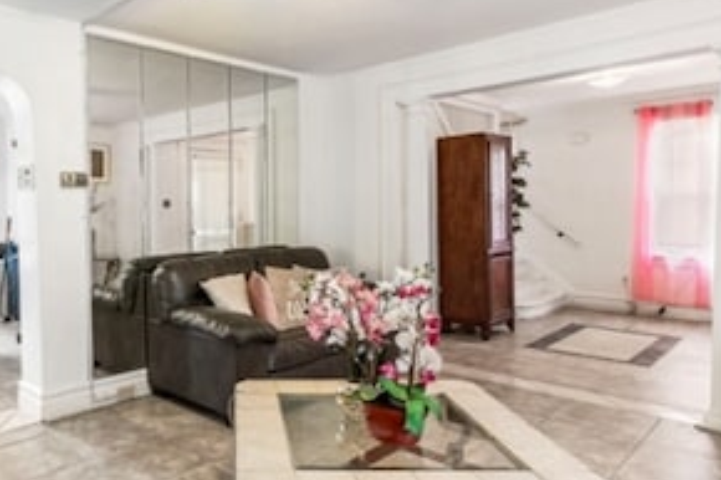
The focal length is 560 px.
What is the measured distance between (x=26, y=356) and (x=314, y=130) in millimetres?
3103

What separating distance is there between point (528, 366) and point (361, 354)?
308 centimetres

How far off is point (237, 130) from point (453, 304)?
103 inches

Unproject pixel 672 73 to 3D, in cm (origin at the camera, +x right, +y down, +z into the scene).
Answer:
(263, -152, 597)

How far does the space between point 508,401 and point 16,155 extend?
3448mm

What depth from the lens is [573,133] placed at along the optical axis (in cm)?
754

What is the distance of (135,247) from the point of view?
3.81 metres

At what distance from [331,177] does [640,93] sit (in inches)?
149

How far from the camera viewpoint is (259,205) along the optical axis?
15.7ft

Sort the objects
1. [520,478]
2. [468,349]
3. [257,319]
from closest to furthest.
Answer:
[520,478], [257,319], [468,349]

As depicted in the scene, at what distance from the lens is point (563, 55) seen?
404 cm

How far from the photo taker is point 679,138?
22.8ft

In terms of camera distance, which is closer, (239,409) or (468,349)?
(239,409)

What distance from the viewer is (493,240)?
18.5 ft

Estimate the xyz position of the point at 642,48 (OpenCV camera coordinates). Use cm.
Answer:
(152, -112, 379)

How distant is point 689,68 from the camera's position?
5714mm

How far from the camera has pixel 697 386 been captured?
4.46 metres

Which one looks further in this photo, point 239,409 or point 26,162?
point 26,162

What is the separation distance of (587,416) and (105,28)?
375 centimetres

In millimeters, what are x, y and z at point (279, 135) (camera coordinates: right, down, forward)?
(-783, -928, 4912)

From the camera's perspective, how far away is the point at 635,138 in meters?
7.18

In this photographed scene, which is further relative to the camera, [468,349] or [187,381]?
[468,349]

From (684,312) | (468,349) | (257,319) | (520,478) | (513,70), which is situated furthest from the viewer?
(684,312)
